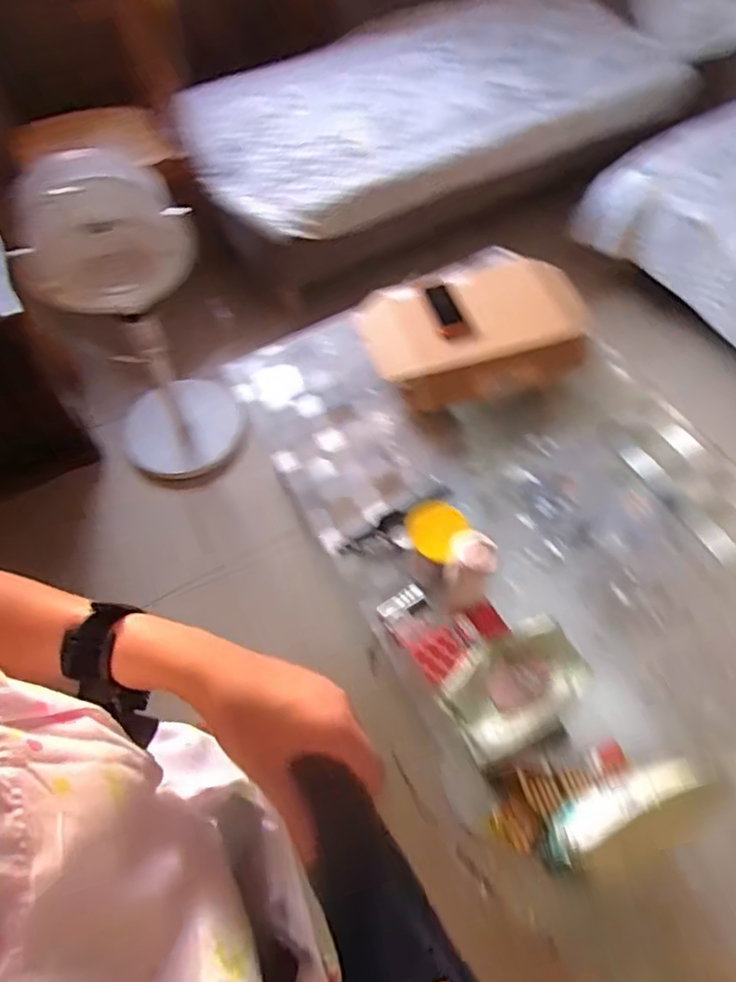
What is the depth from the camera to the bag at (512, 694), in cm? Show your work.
Edges: (456, 727), (579, 652)
Actual size parallel to the image plane ~ 20.9 cm
Size in the image = sqrt((579 - 456)**2 + (727 - 652)**2) = 144 px
Focal length ~ 630 px
Distance = focal length * actual size / size in the image = 630 * 20.9 / 144 = 91.4 cm
